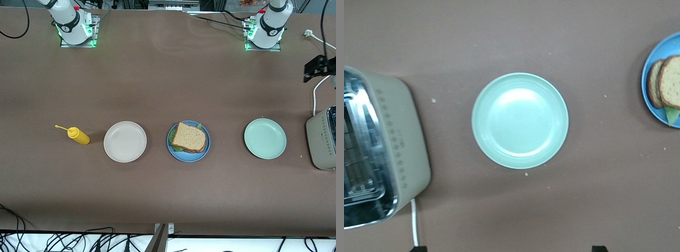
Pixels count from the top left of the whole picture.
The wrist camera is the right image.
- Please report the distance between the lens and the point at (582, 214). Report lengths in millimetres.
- In this image, the depth of the point at (582, 214) is roughly 609 mm.
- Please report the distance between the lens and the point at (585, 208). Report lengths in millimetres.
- In this image, the depth of the point at (585, 208) is roughly 607 mm.
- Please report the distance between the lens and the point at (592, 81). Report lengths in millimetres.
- In this image, the depth of the point at (592, 81) is roughly 589 mm.
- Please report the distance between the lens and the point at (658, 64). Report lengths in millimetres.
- In this image, the depth of the point at (658, 64) is roughly 562 mm.
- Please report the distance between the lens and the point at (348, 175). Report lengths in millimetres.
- In this image, the depth of the point at (348, 175) is roughly 434 mm.
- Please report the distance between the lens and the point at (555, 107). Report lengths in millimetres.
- In this image, the depth of the point at (555, 107) is roughly 580 mm.
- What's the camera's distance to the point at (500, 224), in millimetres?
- The range from the camera to the point at (500, 224) is 616 mm.
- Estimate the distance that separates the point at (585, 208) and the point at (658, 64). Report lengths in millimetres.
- distance from the point at (585, 208) to the point at (658, 64) is roughly 344 mm
